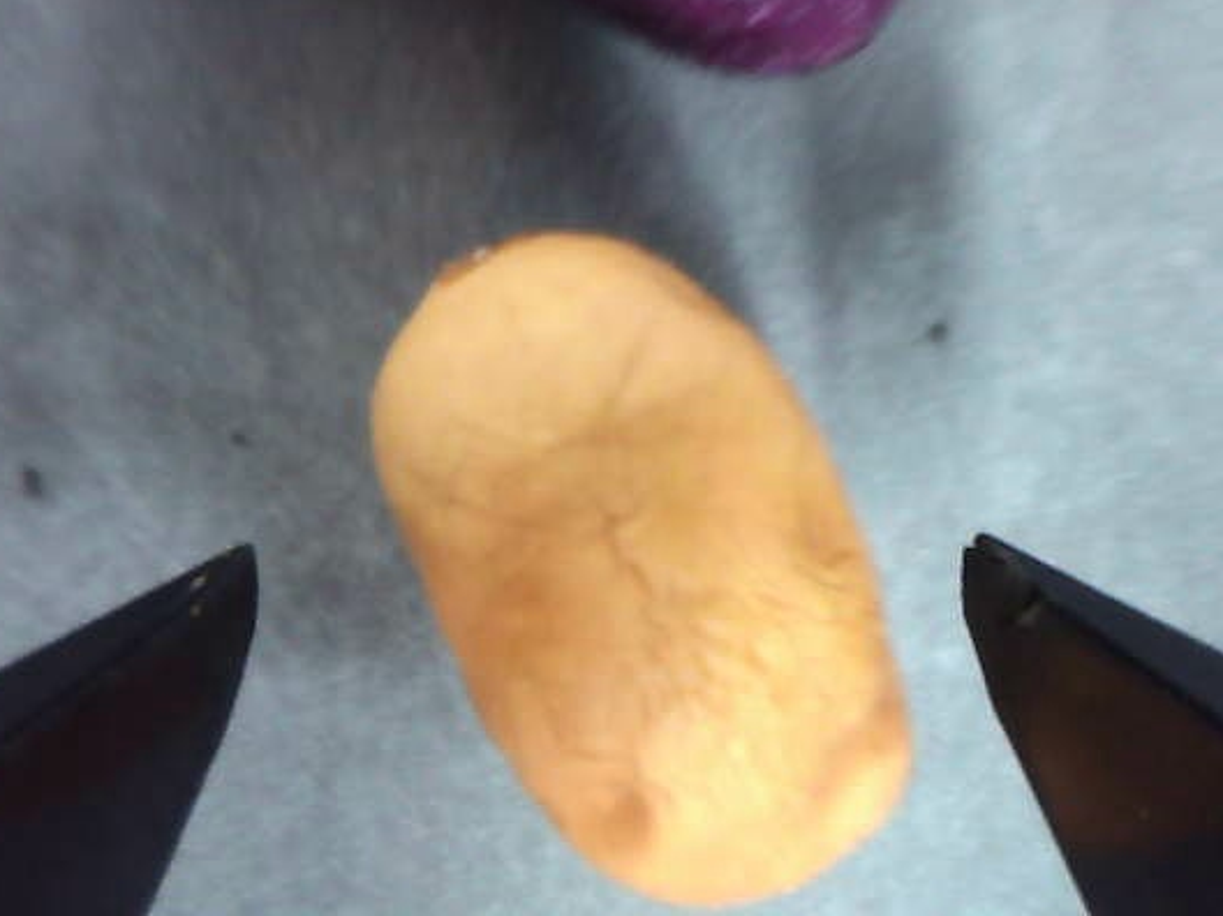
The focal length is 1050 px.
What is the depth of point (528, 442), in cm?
12.0
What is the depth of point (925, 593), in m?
0.192
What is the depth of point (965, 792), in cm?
19.6
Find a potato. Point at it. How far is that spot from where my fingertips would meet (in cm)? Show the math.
Where the fingertips would meet: at (613, 574), depth ≈ 13.3 cm
Potato: at (639, 558), depth ≈ 12.0 cm
Ahead = object depth − fingertip depth = 12.0 − 13.3 = -1.3 cm
Right of the fingertips ≈ 0.3 cm
Down from the fingertips ≈ -0.4 cm
Distance = √(ahead² + right² + down²) = √((-1.3)² + 0.3² + (-0.4)²) = 1.4 cm
